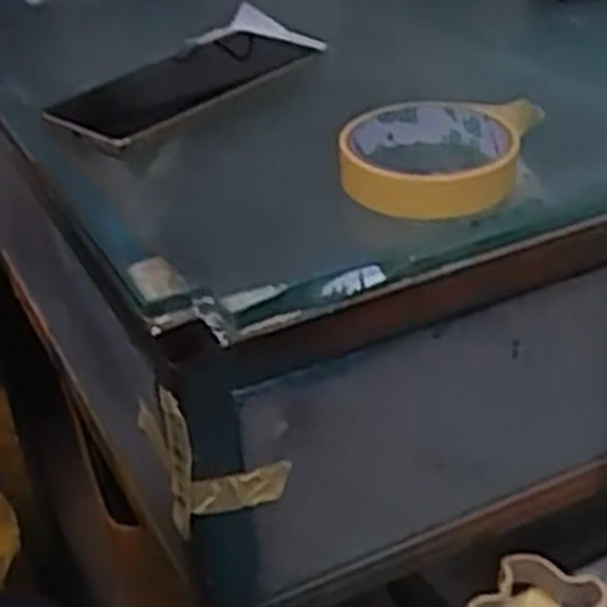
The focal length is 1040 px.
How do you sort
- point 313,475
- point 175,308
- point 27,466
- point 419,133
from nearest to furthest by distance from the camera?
point 175,308 → point 313,475 → point 419,133 → point 27,466

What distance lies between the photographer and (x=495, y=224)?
463 mm

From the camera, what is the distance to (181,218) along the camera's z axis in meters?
0.773

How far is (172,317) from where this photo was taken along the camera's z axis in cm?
43.1

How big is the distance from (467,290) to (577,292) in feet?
0.236

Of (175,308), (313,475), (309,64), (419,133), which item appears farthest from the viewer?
(309,64)

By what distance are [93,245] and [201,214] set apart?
28.9 cm

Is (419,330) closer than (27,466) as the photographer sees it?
Yes

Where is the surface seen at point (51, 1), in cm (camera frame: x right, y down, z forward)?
(-18.6, -22.2, 76.6)

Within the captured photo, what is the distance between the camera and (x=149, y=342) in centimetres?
43.0

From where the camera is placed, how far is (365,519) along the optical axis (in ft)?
1.683

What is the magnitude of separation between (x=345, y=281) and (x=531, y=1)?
0.406 meters

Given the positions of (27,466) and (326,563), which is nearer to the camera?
(326,563)

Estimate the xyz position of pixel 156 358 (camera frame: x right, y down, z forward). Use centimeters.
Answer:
(-6.1, 2.3, 42.7)

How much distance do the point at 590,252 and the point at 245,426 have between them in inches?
7.28

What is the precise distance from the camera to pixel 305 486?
481 millimetres

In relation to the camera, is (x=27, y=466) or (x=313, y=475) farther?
(x=27, y=466)

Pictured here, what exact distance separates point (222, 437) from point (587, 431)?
230mm

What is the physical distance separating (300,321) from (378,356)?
5.1cm

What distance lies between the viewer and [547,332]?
20.29 inches

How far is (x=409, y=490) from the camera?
0.523 meters

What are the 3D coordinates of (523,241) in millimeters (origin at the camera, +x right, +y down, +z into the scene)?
(98, -28, 467)

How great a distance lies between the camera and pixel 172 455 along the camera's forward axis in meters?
0.448
